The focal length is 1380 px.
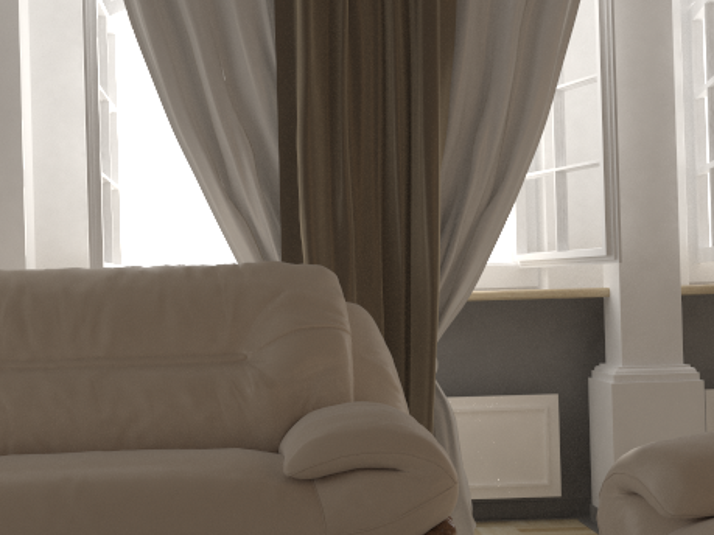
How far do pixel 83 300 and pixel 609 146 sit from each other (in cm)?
184

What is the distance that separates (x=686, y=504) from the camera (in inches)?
85.0

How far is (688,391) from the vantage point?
4.49m

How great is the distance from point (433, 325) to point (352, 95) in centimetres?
71

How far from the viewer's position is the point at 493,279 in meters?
4.98

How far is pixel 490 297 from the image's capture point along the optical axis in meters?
4.61

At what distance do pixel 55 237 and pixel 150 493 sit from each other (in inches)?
87.3

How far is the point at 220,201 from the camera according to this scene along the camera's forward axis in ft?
13.4

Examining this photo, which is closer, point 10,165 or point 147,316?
point 147,316

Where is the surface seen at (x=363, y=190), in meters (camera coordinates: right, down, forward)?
(0.02, -0.23, 4.05)

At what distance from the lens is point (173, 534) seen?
266 cm

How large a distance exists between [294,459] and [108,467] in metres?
0.38

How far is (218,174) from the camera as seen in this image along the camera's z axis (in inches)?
162

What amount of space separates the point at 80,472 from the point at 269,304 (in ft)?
2.50

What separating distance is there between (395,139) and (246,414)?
45.9 inches

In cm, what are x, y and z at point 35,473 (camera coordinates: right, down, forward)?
(-65, 42, 275)

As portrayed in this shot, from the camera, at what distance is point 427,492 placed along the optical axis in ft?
8.87

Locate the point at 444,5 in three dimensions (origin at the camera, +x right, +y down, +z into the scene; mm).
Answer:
(253, -768, 4068)

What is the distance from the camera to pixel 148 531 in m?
2.66

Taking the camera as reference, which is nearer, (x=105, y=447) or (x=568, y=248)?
(x=105, y=447)

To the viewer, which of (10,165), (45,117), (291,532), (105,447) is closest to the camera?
(291,532)

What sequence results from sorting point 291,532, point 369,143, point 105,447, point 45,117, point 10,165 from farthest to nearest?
point 45,117 > point 10,165 > point 369,143 > point 105,447 > point 291,532

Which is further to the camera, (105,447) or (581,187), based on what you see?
(581,187)
